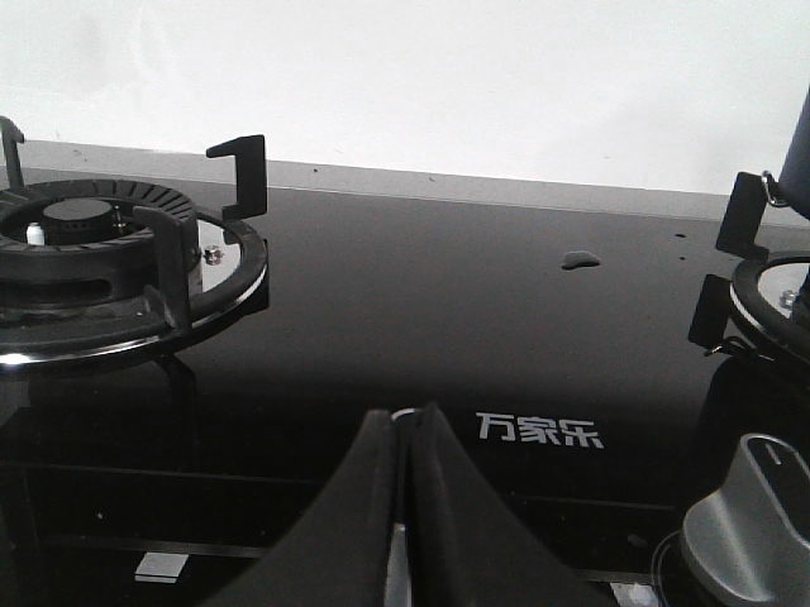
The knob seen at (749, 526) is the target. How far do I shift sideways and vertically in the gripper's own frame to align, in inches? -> To center the knob seen at (749, 526) on the tool axis, the gripper moves 3.8 inches to the right and 2.2 inches down.
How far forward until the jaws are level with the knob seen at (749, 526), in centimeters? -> For the fingertips to be even with the knob seen at (749, 526), the arm must advance 4.3 centimeters.
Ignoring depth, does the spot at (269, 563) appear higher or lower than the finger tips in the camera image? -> In the camera image, the spot at (269, 563) appears lower than the finger tips.
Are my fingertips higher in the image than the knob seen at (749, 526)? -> Yes.
